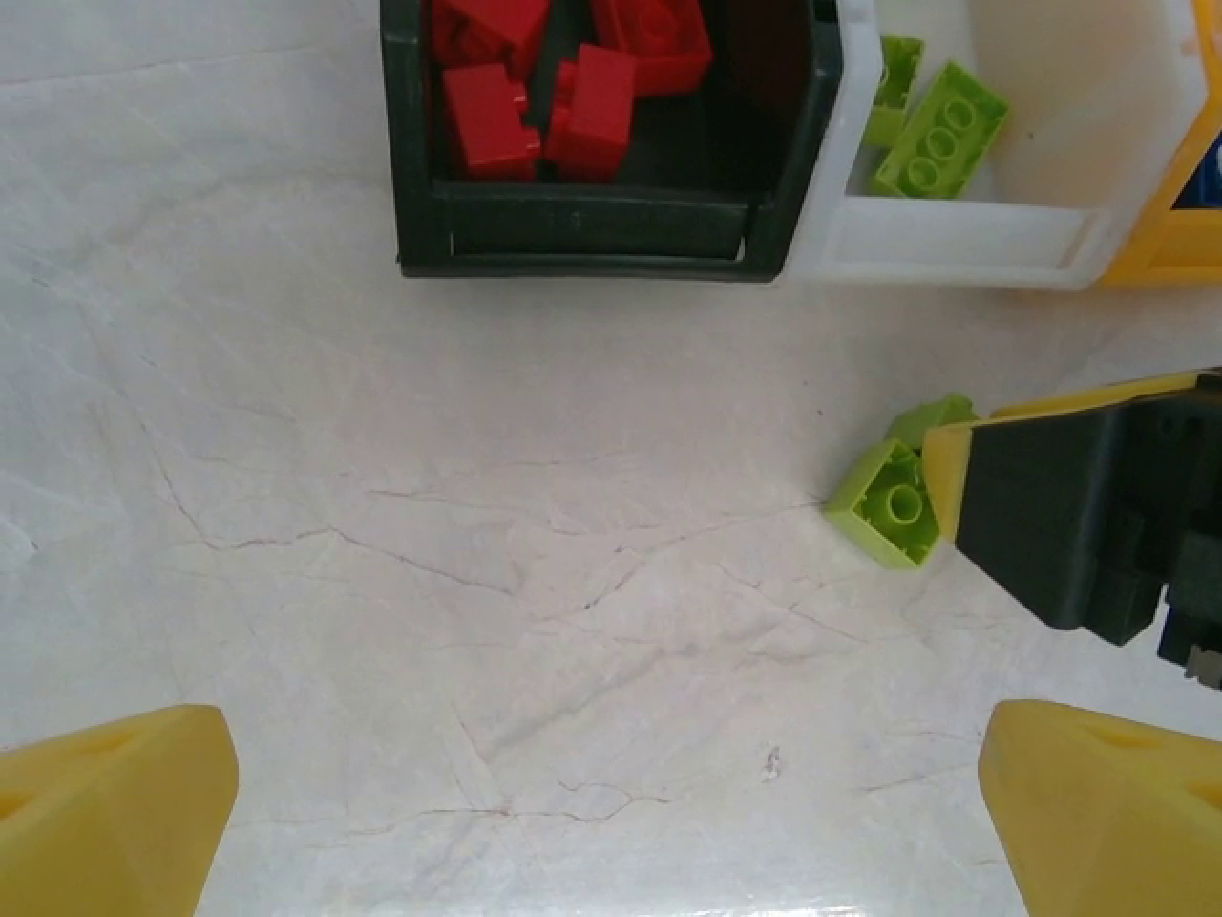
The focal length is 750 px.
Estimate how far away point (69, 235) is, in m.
0.23
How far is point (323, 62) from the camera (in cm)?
25.4
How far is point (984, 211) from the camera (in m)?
0.24
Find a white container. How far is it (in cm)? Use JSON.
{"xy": [1100, 77], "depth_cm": 25.2}
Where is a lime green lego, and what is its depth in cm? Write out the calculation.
Position in the image: (951, 128)
Edge pixels: (907, 122), (977, 166)
Size in the image = sqrt((977 - 907)^2 + (166 - 122)^2) = 83 px
True size: about 3.2 cm
Depth = focal length * true size / size in the image = 750 * 3.2 / 83 = 28.9 cm
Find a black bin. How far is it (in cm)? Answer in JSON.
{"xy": [707, 195], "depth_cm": 22.5}
